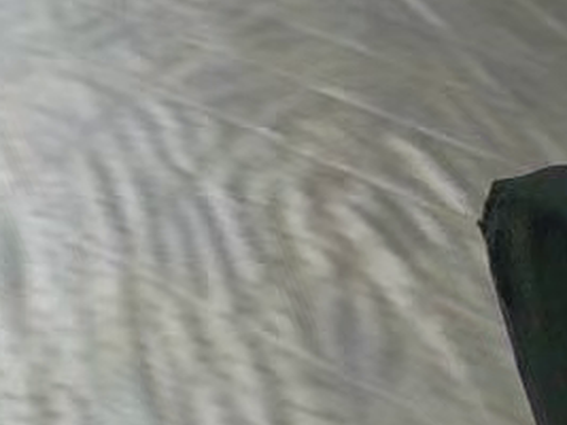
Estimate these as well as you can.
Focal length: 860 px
The estimated depth of point (15,124) from the camera is 67 centimetres.
Checking point (523,22) against point (383,234), the one with less depth is point (383,234).
Of point (185,360) and point (58,111), the one nearer the lens is point (185,360).
